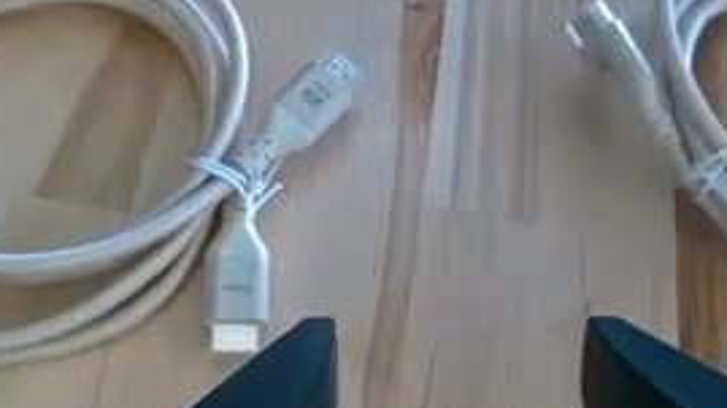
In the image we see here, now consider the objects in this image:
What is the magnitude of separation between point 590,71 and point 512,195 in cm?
6.3

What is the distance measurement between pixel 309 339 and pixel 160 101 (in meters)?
0.225

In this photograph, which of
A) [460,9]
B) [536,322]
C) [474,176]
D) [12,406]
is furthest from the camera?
[460,9]

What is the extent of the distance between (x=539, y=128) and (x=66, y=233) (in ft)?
0.542

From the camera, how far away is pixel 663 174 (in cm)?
30.8

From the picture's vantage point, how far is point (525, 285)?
0.286 m

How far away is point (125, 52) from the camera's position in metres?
0.316

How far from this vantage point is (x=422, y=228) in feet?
0.961

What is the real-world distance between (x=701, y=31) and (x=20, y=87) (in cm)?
25.1

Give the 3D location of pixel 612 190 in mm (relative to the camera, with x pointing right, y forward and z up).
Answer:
(87, 304, 5)

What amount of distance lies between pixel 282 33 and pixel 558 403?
0.163 metres

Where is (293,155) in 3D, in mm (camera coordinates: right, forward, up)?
(-24, 302, 17)

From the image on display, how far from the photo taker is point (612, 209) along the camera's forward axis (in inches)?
11.84

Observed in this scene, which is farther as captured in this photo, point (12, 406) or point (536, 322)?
point (536, 322)

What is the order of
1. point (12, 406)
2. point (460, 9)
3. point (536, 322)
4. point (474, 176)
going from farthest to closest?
point (460, 9), point (474, 176), point (536, 322), point (12, 406)

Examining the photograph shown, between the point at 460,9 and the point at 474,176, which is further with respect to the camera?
the point at 460,9

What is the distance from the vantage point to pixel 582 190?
0.995 feet

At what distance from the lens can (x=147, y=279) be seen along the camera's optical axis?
0.882 ft

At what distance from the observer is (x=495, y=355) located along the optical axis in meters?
0.275

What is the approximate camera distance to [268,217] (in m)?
0.291

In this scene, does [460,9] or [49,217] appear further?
[460,9]

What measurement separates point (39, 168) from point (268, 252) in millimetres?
82

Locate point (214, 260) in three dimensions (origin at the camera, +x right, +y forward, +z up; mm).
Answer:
(-46, 272, -18)
